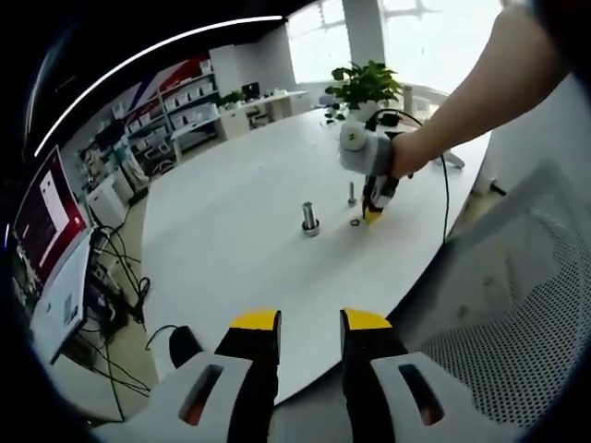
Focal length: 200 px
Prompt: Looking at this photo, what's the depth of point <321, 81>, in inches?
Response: Somewhere near 124 in.

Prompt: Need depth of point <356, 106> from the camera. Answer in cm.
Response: I'd say 81 cm.

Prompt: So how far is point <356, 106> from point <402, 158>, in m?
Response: About 0.75 m, straight-line.

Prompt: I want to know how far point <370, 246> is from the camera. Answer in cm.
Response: It's about 34 cm away.

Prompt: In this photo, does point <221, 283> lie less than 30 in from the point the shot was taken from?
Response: Yep.

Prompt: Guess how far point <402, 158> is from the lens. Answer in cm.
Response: 25 cm.

